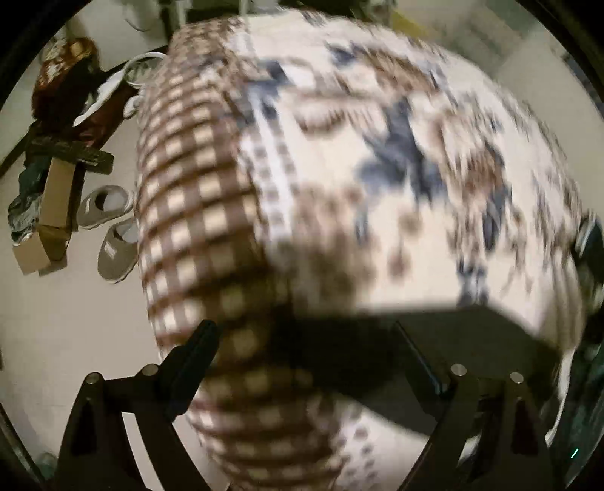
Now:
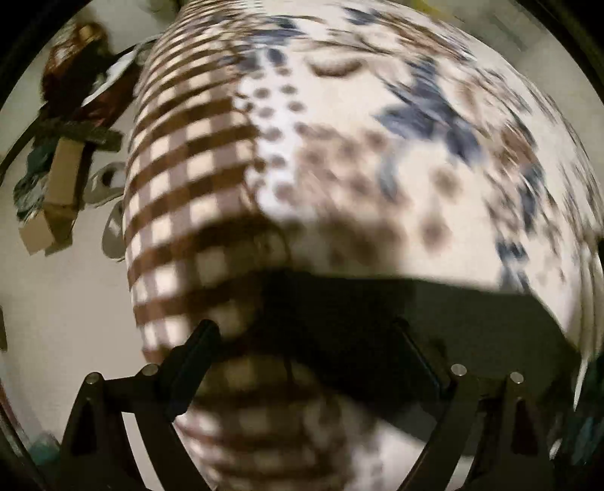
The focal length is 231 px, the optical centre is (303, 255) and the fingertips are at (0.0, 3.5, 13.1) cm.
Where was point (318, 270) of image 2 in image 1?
[310, 305]
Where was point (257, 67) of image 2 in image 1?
[254, 126]
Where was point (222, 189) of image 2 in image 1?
[235, 239]
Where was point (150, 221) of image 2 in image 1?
[175, 263]
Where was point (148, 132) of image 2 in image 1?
[162, 181]
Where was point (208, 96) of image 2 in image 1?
[214, 154]
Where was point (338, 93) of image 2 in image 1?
[322, 150]
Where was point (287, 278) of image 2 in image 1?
[288, 310]
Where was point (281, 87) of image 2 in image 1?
[275, 148]
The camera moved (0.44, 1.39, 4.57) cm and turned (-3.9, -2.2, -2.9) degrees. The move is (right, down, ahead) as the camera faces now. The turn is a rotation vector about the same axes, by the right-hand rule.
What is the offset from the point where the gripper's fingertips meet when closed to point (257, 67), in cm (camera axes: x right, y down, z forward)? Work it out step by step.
Same point in image 1: (254, 126)
Lens distortion: too large to triangulate
Depth ≈ 15.2 cm
Right of the camera ≈ -4.1 cm
Down from the camera ≈ -16.7 cm
Offset = (right, down, depth) - fingertips = (-4.1, -16.7, 15.2) - (0.0, 3.5, 13.1) = (-4.1, -20.2, 2.1) cm
Would the fingertips close on that exact spot? no
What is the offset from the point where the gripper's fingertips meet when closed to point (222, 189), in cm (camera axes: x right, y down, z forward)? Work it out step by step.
Same point in image 1: (235, 239)
Lens distortion: too large to triangulate
Depth ≈ 13.8 cm
Right of the camera ≈ -5.2 cm
Down from the camera ≈ -4.2 cm
Offset = (right, down, depth) - fingertips = (-5.2, -4.2, 13.8) - (0.0, 3.5, 13.1) = (-5.2, -7.7, 0.7) cm
Would the fingertips close on that exact spot? no
